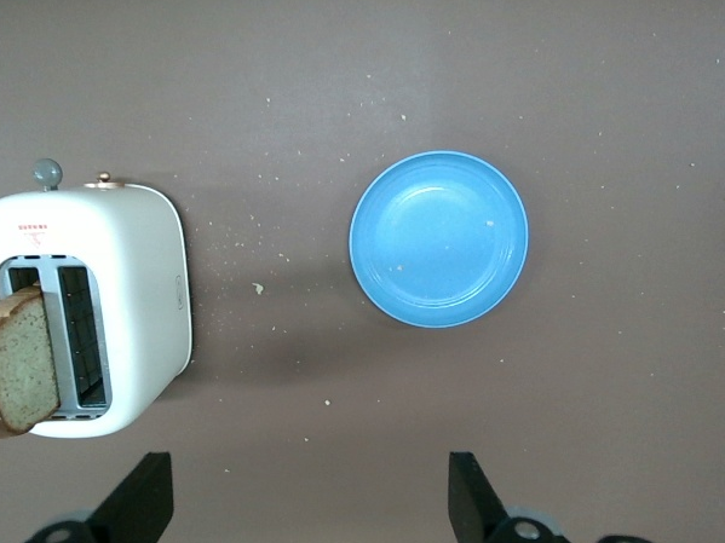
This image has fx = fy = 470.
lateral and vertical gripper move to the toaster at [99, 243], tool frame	left 18.9 cm; up 7.6 cm
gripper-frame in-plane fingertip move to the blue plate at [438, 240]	right 12.1 cm; up 8.0 cm
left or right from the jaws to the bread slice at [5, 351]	left
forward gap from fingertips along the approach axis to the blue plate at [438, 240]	38.3 cm
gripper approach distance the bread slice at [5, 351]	18.6 cm
